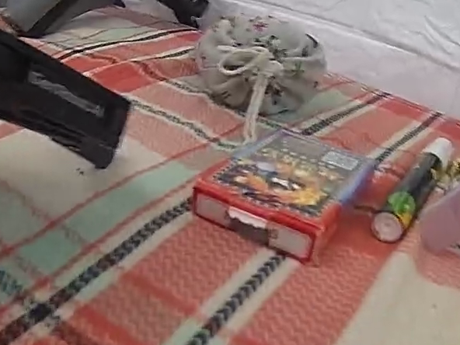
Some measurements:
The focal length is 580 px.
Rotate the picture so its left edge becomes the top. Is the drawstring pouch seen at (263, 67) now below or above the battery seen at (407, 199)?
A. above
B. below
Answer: A
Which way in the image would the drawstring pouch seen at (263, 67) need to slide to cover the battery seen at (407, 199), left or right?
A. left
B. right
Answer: B
